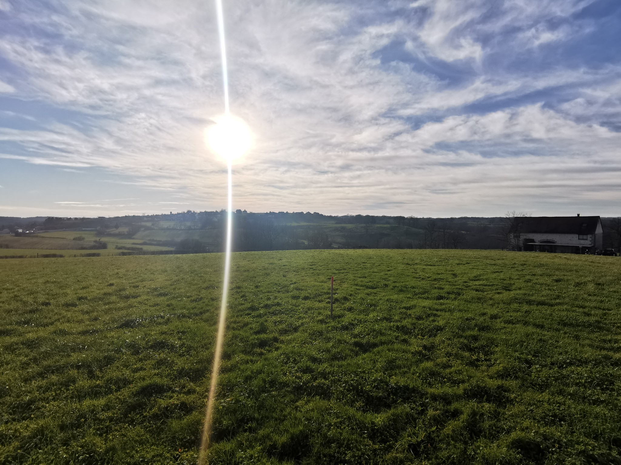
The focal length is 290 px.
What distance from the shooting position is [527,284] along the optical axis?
17.8 meters

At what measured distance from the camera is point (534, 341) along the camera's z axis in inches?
402

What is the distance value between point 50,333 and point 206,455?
10106 mm

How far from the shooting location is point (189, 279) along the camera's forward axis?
22078 millimetres

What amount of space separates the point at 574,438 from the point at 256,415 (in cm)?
673

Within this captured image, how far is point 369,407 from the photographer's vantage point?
7285 millimetres

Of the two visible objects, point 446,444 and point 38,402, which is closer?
point 446,444

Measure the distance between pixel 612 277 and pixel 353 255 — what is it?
22536 millimetres

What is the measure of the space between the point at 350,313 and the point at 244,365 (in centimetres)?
599

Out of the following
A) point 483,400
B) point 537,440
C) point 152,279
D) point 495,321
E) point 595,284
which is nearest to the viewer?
point 537,440

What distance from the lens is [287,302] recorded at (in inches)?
631

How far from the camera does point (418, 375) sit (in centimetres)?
848

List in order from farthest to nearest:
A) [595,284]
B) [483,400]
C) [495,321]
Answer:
[595,284]
[495,321]
[483,400]

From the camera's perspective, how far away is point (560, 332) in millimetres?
10977

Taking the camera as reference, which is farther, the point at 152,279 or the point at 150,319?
the point at 152,279

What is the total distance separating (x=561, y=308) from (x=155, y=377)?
1696 centimetres

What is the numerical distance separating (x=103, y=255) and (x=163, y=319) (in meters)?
43.4

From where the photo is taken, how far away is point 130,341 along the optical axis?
11.0 m

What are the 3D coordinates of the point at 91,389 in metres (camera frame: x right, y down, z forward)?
(-6.03, 4.33, 8.06)

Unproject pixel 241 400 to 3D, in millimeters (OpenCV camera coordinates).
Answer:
(-1772, 4345, 7559)

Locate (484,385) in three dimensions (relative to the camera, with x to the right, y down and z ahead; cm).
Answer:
(463, 409, 780)

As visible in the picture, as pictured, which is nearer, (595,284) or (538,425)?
(538,425)

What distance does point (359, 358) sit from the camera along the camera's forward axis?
9578mm
